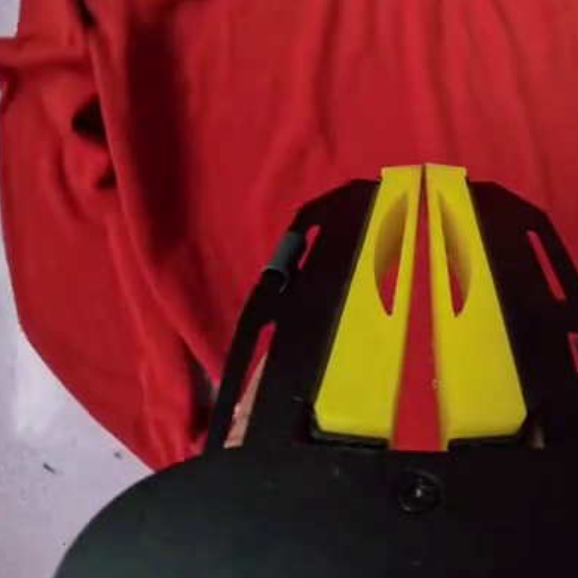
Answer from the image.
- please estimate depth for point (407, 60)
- ~18.0 centimeters
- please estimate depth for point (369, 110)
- ~18.9 centimeters
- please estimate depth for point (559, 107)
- ~17.9 centimeters
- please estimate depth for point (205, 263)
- ~21.4 centimeters
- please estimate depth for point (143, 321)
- ~22.4 centimeters
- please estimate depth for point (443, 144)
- ~19.1 centimeters
